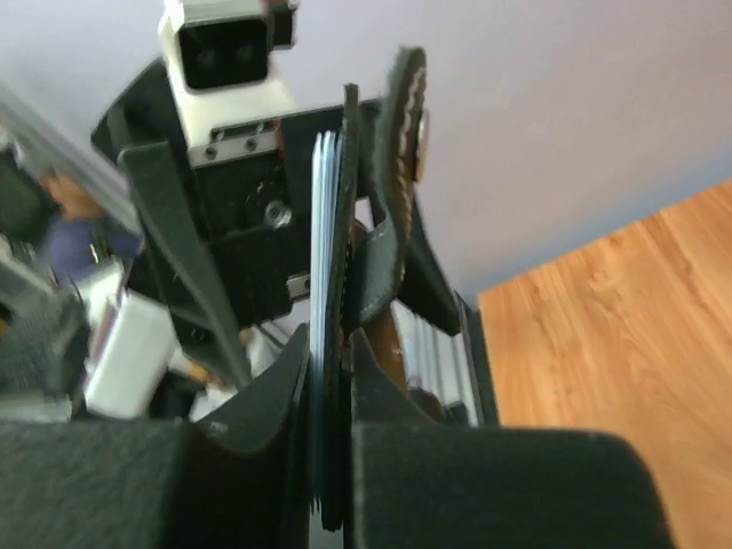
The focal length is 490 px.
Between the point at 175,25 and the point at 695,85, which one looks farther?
the point at 695,85

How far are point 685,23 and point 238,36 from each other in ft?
1.794

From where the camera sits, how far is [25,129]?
61.8cm

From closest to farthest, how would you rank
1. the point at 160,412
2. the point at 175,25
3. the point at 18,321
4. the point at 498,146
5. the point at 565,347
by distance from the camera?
1. the point at 175,25
2. the point at 160,412
3. the point at 565,347
4. the point at 498,146
5. the point at 18,321

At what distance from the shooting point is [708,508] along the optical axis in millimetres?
411

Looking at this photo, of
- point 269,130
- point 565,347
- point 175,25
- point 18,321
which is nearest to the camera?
point 175,25

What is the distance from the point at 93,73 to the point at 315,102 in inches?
10.92

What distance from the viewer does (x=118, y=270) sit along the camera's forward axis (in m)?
0.607

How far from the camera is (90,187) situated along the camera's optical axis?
0.672 meters

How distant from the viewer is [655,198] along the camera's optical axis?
67.6cm

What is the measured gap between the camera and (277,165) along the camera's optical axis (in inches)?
9.72

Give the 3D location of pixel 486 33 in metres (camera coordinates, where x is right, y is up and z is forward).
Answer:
(0.137, 0.273, 0.556)

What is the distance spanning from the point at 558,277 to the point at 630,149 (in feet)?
0.612

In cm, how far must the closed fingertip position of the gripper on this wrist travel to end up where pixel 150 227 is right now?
10.2

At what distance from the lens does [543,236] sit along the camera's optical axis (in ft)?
2.389

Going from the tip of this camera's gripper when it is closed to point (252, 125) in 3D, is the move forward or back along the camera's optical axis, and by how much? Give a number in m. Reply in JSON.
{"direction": "forward", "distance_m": 0.087}

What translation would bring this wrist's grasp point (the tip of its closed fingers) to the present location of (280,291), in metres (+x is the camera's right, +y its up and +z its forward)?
(-0.034, 0.010, 0.104)

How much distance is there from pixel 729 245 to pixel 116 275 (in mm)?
719

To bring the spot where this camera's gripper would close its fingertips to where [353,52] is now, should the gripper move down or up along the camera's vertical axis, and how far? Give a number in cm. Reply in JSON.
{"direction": "up", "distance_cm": 28.0}

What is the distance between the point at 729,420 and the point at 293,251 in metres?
0.431

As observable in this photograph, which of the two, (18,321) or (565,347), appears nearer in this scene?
(565,347)

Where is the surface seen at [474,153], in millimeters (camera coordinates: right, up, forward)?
(143, 160, 653)

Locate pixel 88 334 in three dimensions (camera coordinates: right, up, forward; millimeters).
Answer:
(-329, -71, 572)

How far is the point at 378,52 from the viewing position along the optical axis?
574 millimetres

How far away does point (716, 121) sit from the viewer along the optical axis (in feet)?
1.988

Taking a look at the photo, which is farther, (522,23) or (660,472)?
(522,23)

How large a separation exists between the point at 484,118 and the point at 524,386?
1.094 feet
